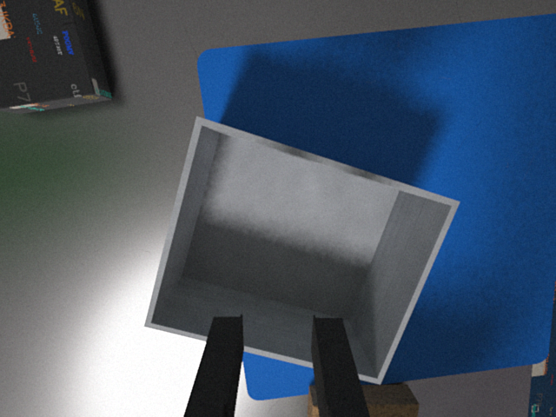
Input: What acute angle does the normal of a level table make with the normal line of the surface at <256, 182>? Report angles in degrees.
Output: 0 deg
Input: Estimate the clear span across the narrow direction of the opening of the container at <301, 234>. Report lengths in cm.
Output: 11cm
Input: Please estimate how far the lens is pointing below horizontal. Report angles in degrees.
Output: 78 deg
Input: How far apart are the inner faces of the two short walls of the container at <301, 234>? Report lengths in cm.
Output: 14cm
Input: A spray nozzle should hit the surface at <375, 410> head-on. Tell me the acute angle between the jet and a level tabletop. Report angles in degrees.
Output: 89 deg
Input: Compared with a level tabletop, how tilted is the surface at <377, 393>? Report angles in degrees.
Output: 90 deg
